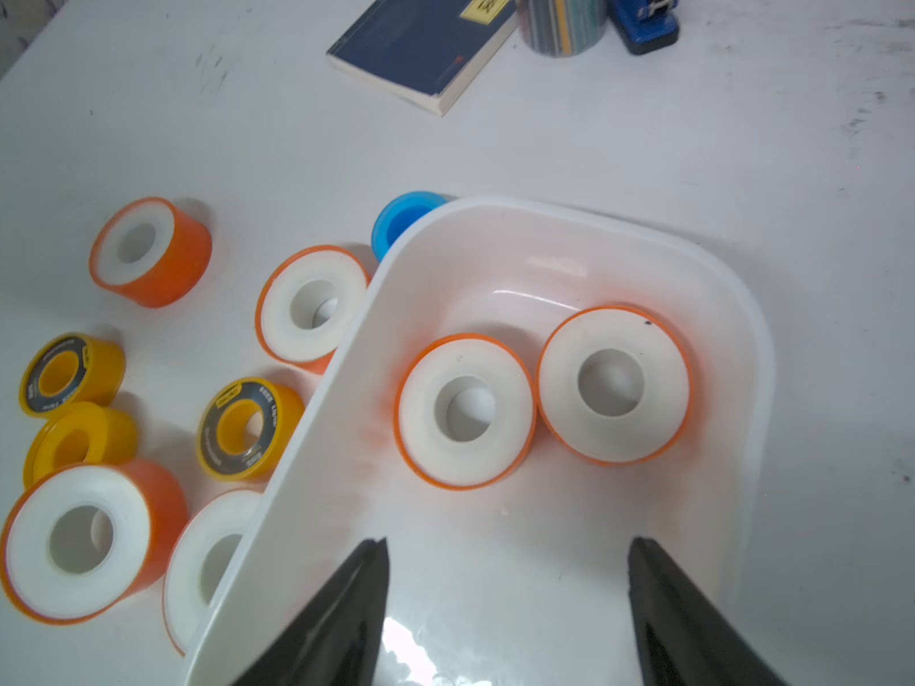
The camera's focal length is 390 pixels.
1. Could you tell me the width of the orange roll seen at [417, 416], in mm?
70 mm
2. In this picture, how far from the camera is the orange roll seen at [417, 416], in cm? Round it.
19 cm
